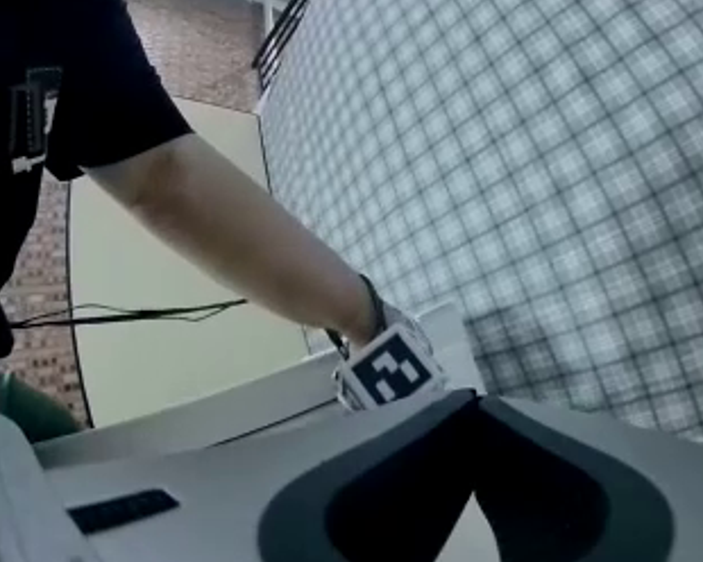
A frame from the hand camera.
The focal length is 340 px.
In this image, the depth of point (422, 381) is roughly 12 inches.
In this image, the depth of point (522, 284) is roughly 24 inches.
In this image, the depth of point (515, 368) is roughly 25 inches.
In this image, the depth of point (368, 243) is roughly 38 inches.
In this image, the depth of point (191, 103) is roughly 61 inches.
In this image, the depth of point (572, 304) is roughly 21 inches.
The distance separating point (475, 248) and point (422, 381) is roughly 18 inches.
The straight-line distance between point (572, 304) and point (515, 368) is 7 inches.
